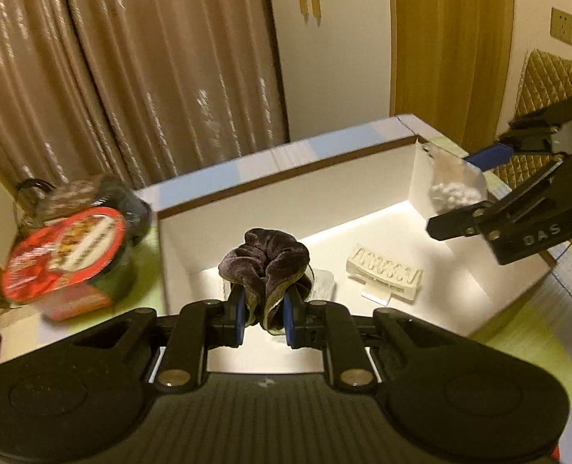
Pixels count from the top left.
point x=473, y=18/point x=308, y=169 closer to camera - Point x=308, y=169.
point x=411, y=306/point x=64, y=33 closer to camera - Point x=411, y=306.
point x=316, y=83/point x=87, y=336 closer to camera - Point x=87, y=336.
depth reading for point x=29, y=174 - 110.0 cm.
